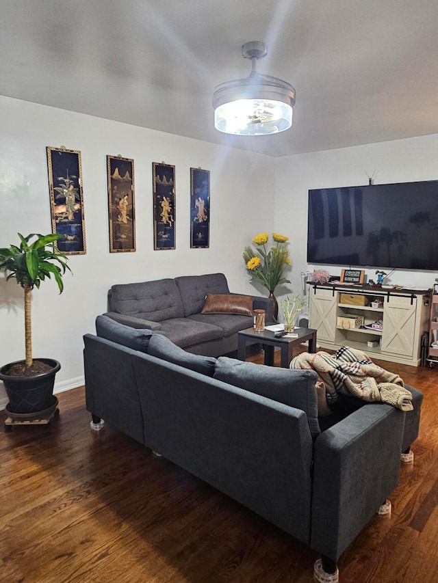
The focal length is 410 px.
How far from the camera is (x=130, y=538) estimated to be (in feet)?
6.40

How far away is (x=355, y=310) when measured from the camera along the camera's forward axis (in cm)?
521

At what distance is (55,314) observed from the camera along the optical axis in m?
3.68

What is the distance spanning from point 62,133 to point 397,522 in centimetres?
376

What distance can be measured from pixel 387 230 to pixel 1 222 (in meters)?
4.07

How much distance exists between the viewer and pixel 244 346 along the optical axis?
3.77 m

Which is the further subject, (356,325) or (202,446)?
(356,325)

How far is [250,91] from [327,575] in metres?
2.36

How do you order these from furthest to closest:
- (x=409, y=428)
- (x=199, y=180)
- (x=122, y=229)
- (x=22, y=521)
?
(x=199, y=180), (x=122, y=229), (x=409, y=428), (x=22, y=521)

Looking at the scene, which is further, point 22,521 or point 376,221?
point 376,221

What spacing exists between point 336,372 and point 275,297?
3.78m

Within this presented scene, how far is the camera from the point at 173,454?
2.31 metres

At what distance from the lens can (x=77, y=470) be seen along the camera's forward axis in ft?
8.18

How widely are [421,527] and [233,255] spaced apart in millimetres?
3945

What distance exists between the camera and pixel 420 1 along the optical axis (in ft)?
6.09

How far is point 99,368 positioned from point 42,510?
35.5 inches

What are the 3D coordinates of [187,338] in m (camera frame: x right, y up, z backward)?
(-0.29, -0.44, -3.77)

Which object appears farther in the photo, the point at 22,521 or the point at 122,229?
the point at 122,229

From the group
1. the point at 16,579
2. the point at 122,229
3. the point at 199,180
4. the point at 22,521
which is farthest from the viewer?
the point at 199,180

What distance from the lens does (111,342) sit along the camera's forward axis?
2695 millimetres

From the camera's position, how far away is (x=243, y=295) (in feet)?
15.8

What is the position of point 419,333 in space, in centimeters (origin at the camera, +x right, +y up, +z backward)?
(216, -46, -440)

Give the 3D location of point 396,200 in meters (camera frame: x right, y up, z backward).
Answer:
(2.06, 1.06, -4.73)
